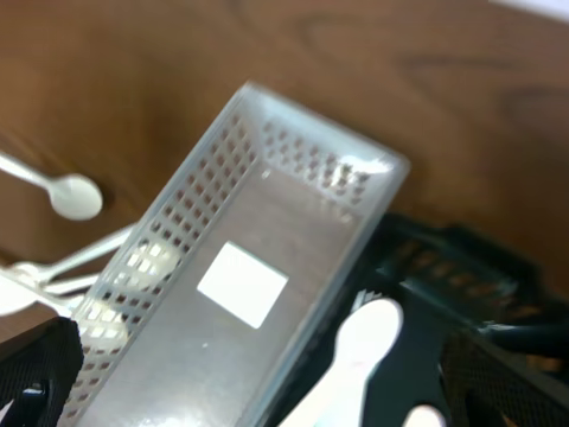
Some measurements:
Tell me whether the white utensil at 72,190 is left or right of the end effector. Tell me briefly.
Should be left.
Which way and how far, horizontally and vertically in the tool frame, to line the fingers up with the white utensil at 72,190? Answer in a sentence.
Move the gripper 6.7 inches to the left and 2.2 inches down.
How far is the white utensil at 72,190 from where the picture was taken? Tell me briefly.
13.9 inches, roughly.
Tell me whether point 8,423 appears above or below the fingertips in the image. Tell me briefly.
In the image, point 8,423 is below the fingertips.
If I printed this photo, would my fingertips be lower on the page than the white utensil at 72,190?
Yes.
